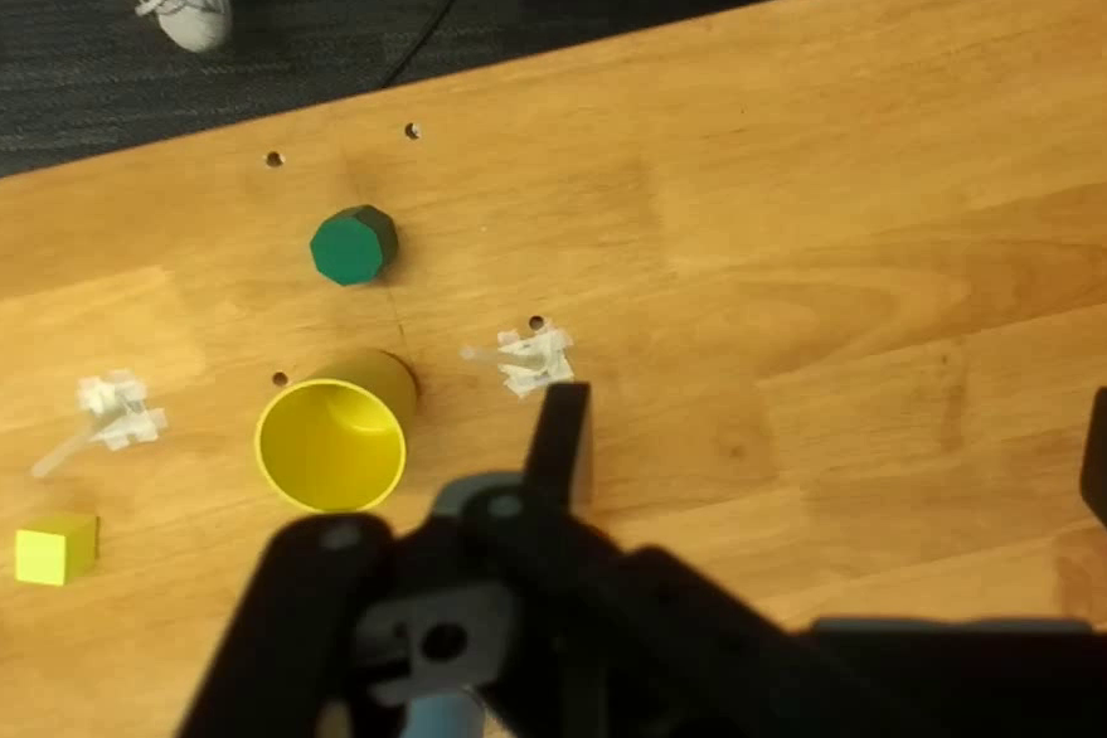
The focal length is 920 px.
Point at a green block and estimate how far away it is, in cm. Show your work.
Pixel: (353, 243)
Edges: (312, 256), (396, 235)
Size in pixels = sqrt((396 - 312)^2 + (256 - 235)^2) = 87 px
True size ≈ 4.6 cm
Distance from the camera = focal length * true size / size in pixels = 920 * 4.6 / 87 = 48.6 cm
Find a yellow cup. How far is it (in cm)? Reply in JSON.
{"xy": [331, 441], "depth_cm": 54.5}
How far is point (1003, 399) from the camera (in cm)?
58.0
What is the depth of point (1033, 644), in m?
0.094
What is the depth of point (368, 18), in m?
1.182
